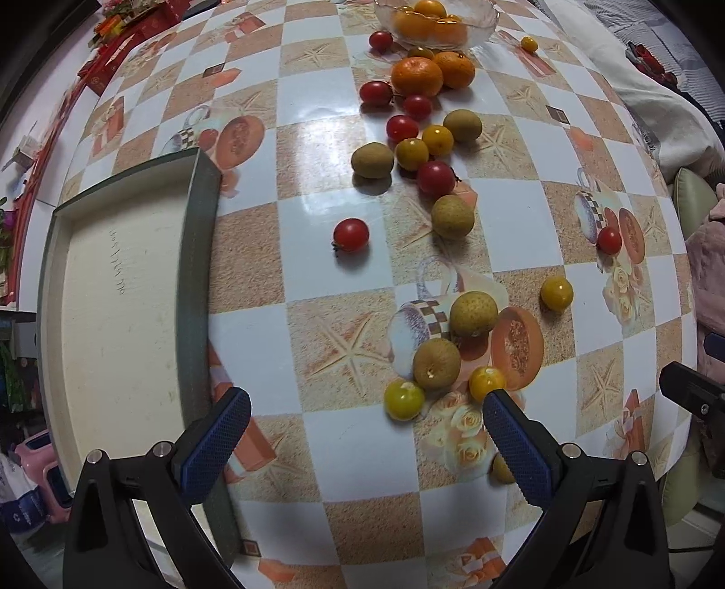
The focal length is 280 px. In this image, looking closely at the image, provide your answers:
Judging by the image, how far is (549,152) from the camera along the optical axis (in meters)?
0.168

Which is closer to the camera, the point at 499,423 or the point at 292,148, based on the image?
the point at 499,423

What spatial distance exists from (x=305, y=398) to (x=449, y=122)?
20.0 cm

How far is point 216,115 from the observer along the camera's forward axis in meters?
0.171

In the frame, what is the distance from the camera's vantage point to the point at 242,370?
157mm

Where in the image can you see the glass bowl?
(437, 20)

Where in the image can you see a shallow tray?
(122,290)

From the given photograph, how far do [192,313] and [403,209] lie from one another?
140 mm

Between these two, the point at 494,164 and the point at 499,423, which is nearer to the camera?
the point at 499,423

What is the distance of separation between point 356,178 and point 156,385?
0.644 ft

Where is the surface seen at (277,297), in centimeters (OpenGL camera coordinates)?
(-5.2, 0.7, -16.0)

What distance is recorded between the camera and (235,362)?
0.157 metres

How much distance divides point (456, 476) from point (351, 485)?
0.068m

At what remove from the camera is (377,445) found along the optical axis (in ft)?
0.504

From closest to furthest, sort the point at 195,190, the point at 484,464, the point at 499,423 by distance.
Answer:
the point at 499,423
the point at 195,190
the point at 484,464

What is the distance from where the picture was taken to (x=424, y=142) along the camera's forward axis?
0.506 ft

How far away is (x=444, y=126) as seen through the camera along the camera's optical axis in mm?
155

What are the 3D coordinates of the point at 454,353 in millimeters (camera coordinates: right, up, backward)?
(45, -22, -136)

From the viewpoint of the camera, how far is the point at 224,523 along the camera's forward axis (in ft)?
0.427
